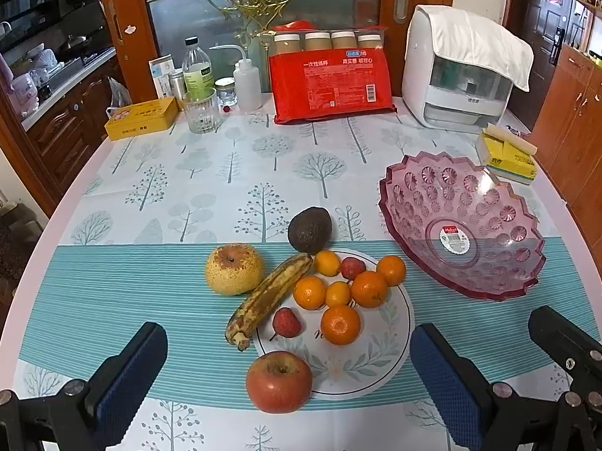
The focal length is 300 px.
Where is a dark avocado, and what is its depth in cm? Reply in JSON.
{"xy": [310, 228], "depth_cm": 37.2}
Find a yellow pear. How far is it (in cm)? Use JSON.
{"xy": [233, 269], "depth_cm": 33.1}
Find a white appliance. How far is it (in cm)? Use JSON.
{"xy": [460, 77], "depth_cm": 48.8}
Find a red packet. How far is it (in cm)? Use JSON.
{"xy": [330, 84], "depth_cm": 56.0}
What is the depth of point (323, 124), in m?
0.61
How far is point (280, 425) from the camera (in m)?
0.27
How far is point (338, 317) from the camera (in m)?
0.31
